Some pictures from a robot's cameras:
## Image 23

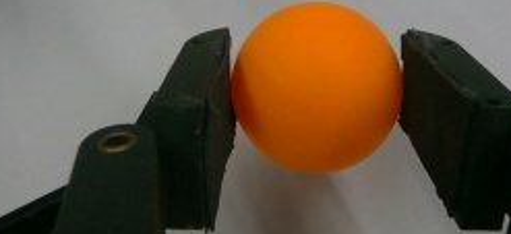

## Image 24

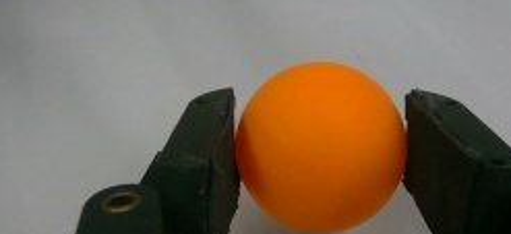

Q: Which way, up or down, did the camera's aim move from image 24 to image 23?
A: Down.
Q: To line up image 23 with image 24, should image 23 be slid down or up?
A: Down.
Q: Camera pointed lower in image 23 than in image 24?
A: Yes.
